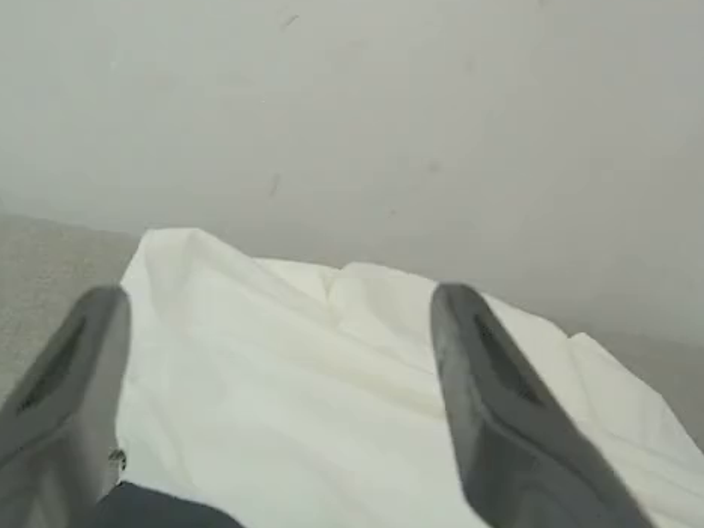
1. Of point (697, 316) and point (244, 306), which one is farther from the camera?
point (697, 316)
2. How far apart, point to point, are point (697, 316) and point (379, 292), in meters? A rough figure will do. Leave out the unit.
0.48
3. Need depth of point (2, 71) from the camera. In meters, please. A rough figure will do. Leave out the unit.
0.48
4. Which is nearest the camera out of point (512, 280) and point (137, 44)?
point (137, 44)
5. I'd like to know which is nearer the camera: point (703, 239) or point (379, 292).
point (379, 292)
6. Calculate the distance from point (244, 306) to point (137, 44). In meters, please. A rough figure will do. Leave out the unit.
0.25
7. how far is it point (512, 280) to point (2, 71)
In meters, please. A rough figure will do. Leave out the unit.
0.45
